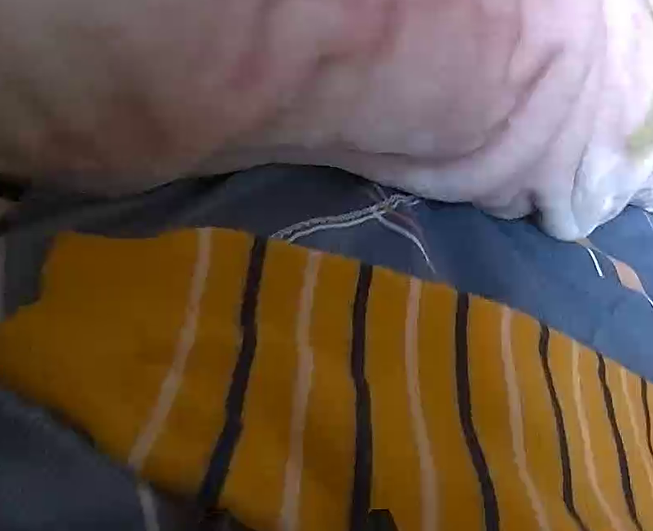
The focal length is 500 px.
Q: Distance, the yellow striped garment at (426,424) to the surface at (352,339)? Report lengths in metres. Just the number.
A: 0.037
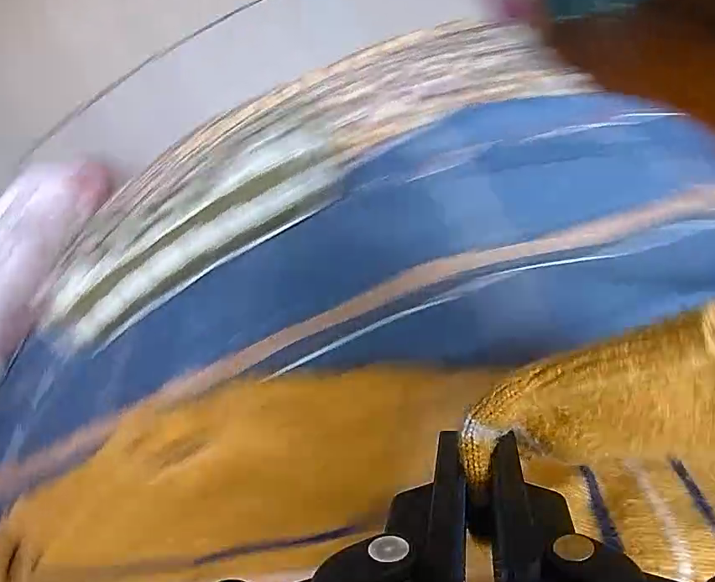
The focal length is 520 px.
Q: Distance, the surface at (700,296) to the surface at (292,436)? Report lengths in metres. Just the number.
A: 0.271
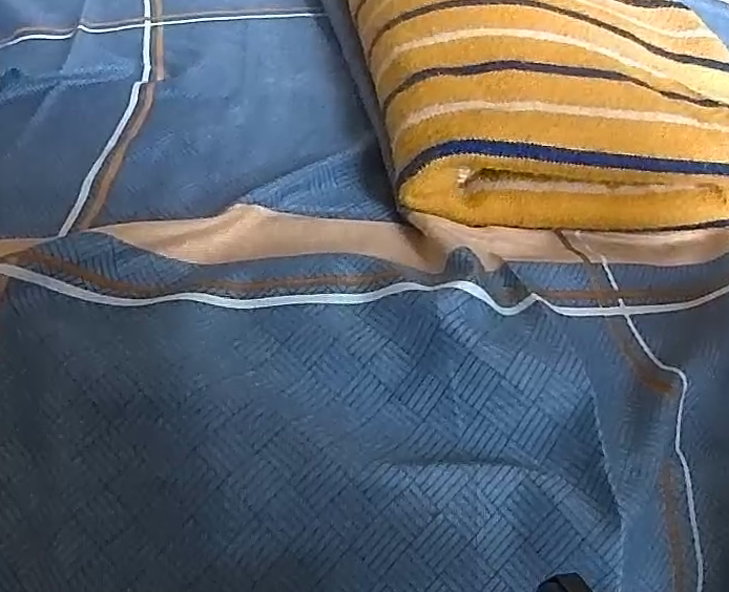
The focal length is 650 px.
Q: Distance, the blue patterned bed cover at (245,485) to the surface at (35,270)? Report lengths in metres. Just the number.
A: 0.086
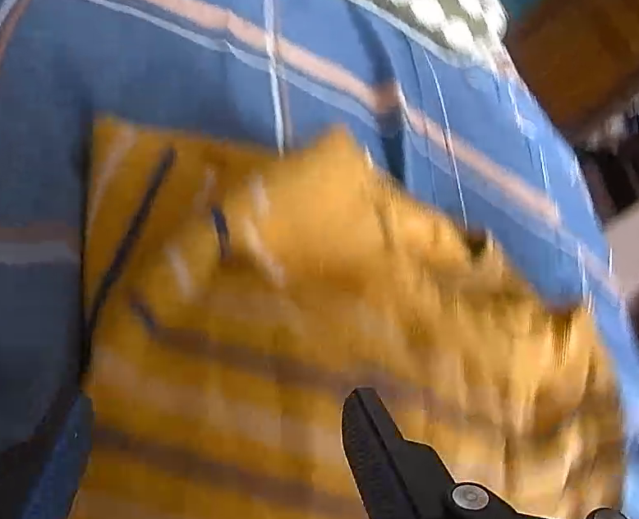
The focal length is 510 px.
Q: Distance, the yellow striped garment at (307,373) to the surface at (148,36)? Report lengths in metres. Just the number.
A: 0.214
